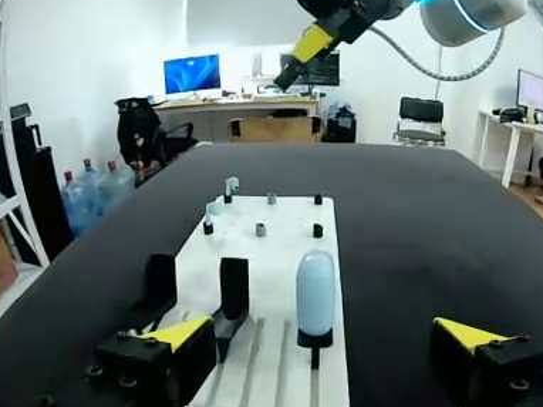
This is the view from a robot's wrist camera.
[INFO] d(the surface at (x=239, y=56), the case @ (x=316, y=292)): 2.976m.
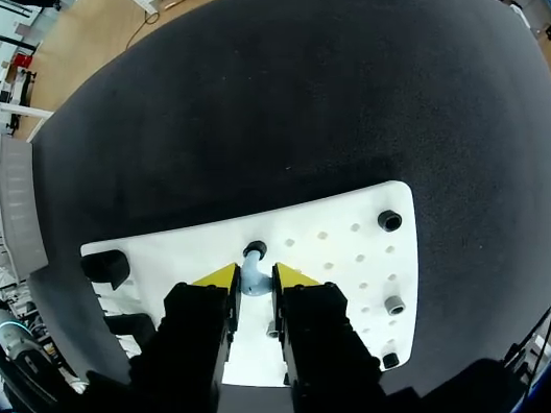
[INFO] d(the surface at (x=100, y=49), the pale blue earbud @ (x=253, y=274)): 2.010m.
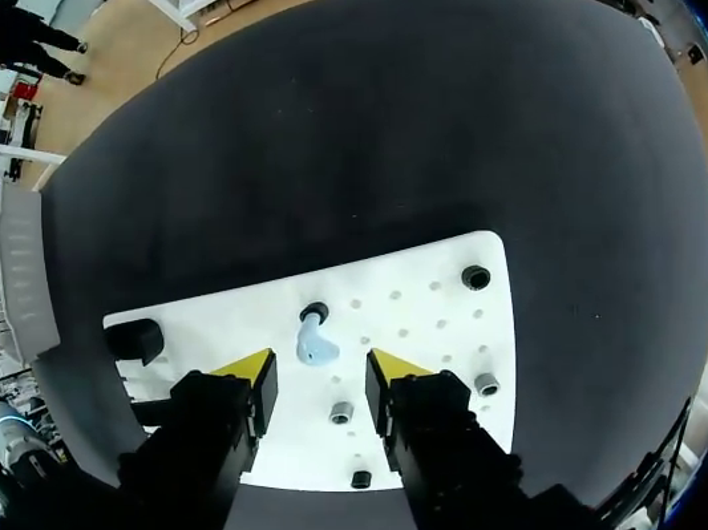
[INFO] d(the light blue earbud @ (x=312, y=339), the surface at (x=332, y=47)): 0.162m.
